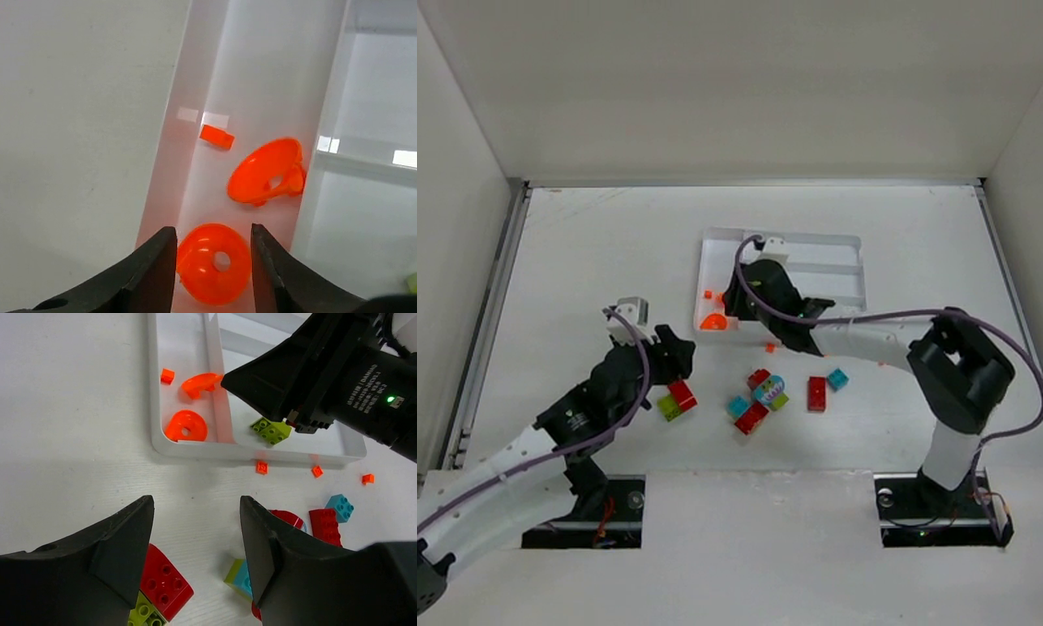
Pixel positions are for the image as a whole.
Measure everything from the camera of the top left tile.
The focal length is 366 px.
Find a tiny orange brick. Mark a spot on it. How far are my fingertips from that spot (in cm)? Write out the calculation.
Where the fingertips would meet: at (213, 233), depth ≈ 14.9 cm
Tiny orange brick: at (217, 137), depth ≈ 22.4 cm
Forward = object depth − fingertip depth = 22.4 − 14.9 = 7.5 cm
Right of the fingertips ≈ 0.0 cm
Down from the fingertips ≈ -4.9 cm
Straight-line distance = √(forward² + right² + down²) = √(7.5² + 0.0² + (-4.9)²) = 9.0 cm
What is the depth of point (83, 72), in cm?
29.5
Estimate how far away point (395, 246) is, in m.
0.191
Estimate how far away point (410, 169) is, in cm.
19.0
